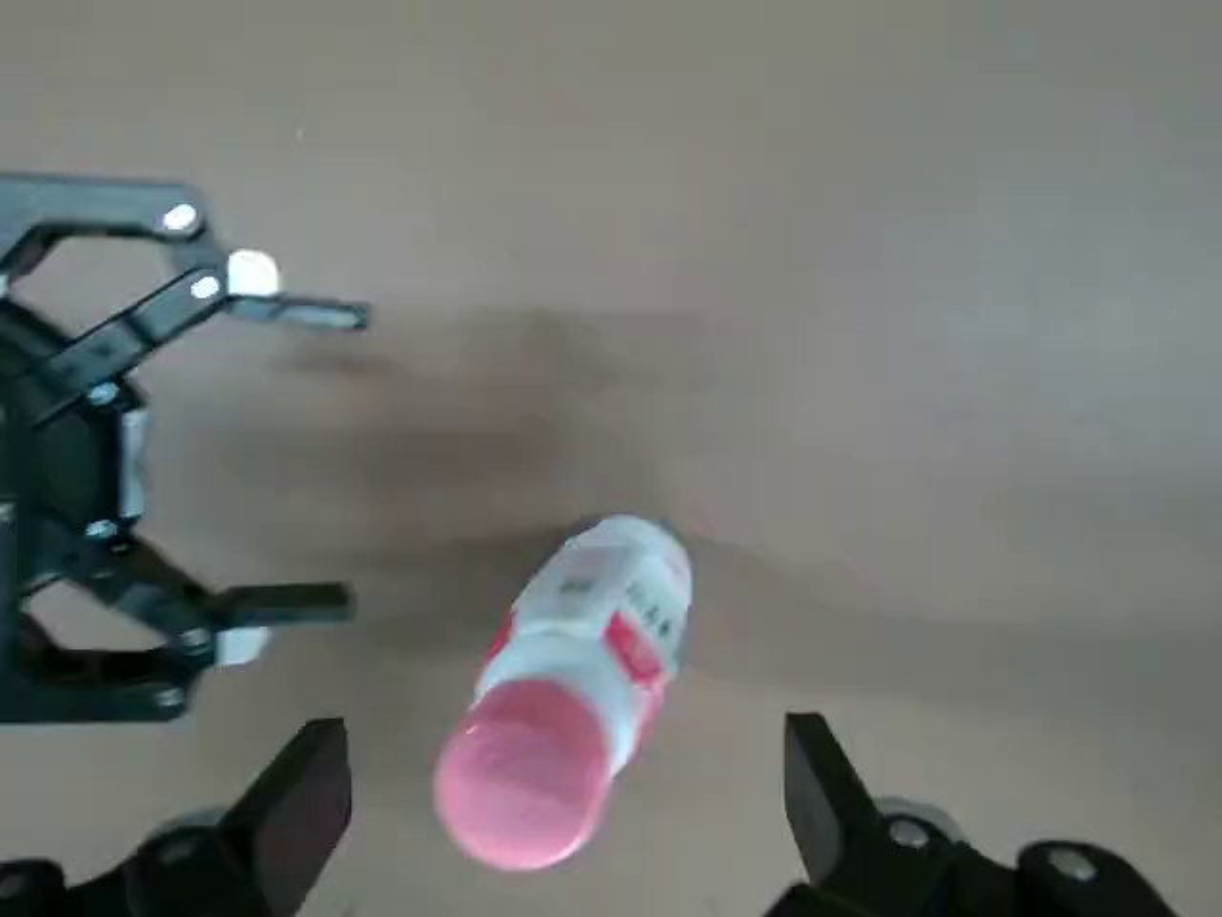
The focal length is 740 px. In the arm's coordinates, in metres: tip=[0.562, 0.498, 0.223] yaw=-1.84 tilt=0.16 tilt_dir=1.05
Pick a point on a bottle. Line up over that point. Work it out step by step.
Bottle: at (583, 660)
Where the gripper would land: (614, 640)
Offset right in the picture ≈ -0.006 m
Offset up in the picture ≈ -0.002 m
Picture right, in the arm's axes = (cos(yaw), sin(yaw)) = (cos(-1.84), sin(-1.84)) = (-0.266, -0.964)
Picture up, in the arm's axes = (-sin(yaw), cos(yaw)) = (0.964, -0.266)
Move = offset right × picture right + offset up × picture up = -0.006 × (-0.266, -0.964) + (-0.002) × (0.964, -0.266) = (0.000, 0.006) m
Target = tip + move = (0.562, 0.498) + (0.000, 0.006) = (0.562, 0.504) m
Distance to move = √(0.000² + 0.006²) = 0.006 m
Lined up already (within 0.02 m)? 0.006 < 0.02, so yes
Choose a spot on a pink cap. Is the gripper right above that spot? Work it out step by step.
Pink cap: at (524, 768)
Where the gripper would land: (614, 640)
Offset right in the picture ≈ -0.013 m
Offset up in the picture ≈ -0.016 m
Picture right, in the arm's axes = (cos(yaw), sin(yaw)) = (cos(-1.84), sin(-1.84)) = (-0.266, -0.964)
Picture up, in the arm's axes = (-sin(yaw), cos(yaw)) = (0.964, -0.266)
Move = offset right × picture right + offset up × picture up = -0.013 × (-0.266, -0.964) + (-0.016) × (0.964, -0.266) = (-0.012, 0.017) m
Target = tip + move = (0.562, 0.498) + (-0.012, 0.017) = (0.550, 0.515) m
Distance to move = √((-0.012)² + 0.017²) = 0.021 m
Lined up (within 0.02 m)? 0.021 ≥ 0.02, so no
